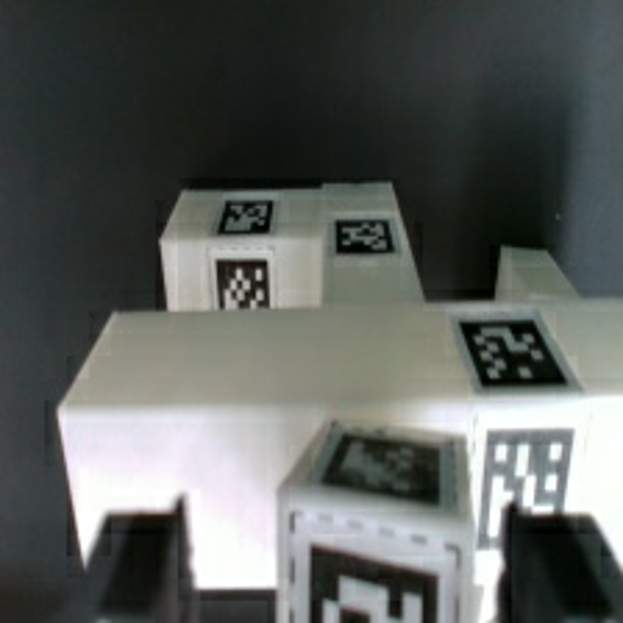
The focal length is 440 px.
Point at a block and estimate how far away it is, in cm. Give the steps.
Location: (374, 524)
Edges: (282, 522), (471, 522)
Span in the image = 471 - 282 = 189 px
True span ≈ 3.0 cm
Depth = focal length · true span / span in the image = 440 · 3.0 / 189 = 7.0 cm
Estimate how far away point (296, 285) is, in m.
0.166
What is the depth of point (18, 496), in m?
0.229
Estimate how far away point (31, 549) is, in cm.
23.7
